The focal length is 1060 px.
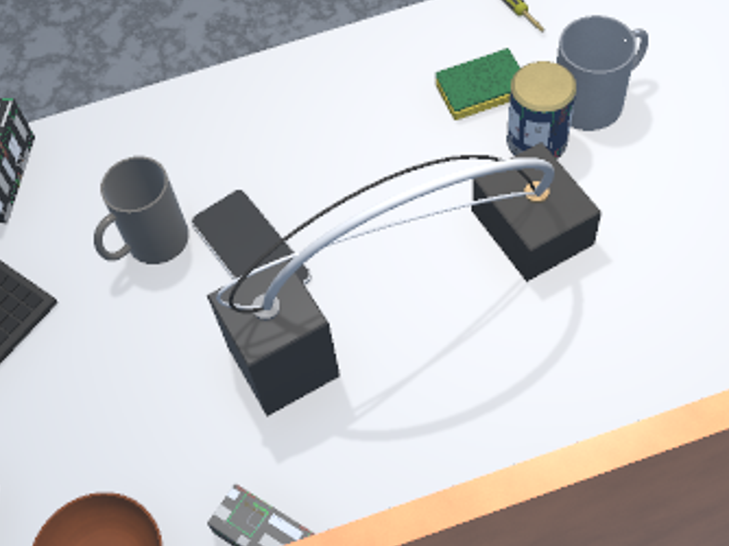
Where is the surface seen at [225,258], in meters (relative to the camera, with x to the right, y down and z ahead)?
(-0.163, -0.017, 1.241)

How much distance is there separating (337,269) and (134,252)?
240mm

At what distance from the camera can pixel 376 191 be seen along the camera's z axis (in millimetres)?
1284

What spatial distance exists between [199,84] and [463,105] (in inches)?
13.85

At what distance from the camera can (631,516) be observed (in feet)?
2.184

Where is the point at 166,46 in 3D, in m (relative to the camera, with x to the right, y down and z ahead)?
(-0.440, -0.503, 2.342)

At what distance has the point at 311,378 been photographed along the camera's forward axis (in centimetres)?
112.8

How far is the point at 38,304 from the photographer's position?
1.219 meters

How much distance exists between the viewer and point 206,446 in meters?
1.133

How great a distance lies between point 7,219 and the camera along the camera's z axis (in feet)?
4.253

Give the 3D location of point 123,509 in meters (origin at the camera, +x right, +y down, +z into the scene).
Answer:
(-0.247, 0.243, 1.081)

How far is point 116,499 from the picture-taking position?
3.523ft

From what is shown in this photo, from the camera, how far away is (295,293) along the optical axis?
3.511 feet

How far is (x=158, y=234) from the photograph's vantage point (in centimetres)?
120.4
